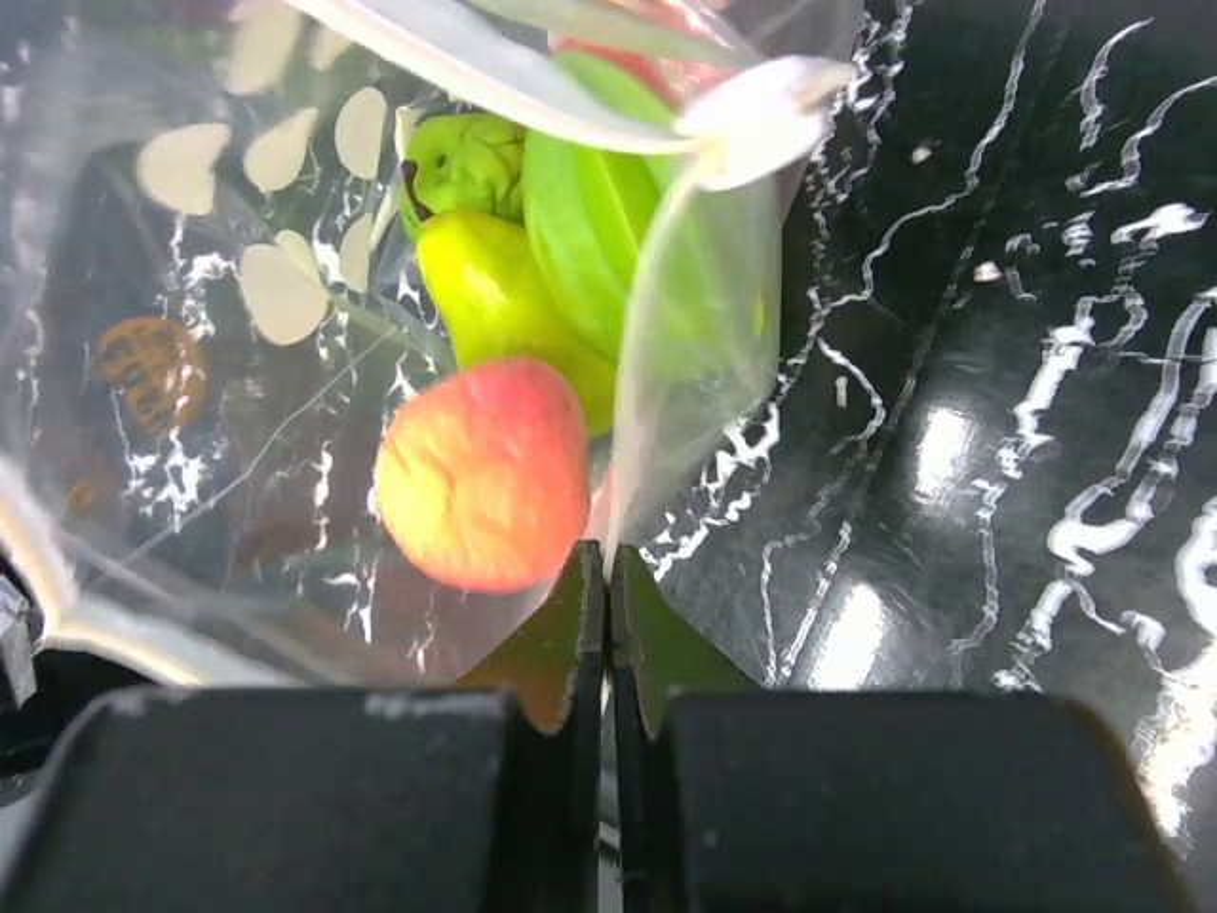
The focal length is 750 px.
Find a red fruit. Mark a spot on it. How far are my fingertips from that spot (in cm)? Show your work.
Where the fingertips would meet: pixel (607, 562), depth ~ 14.9 cm
Red fruit: pixel (483, 455), depth ~ 20.0 cm
Ahead = object depth - fingertip depth = 20.0 - 14.9 = 5.1 cm
Right of the fingertips ~ -3.4 cm
Down from the fingertips ~ -2.2 cm
Straight-line distance = sqrt(ahead**2 + right**2 + down**2) = sqrt(5.1**2 + (-3.4)**2 + (-2.2)**2) = 6.5 cm
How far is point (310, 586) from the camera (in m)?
0.388
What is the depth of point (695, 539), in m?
0.314
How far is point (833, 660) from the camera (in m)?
0.299
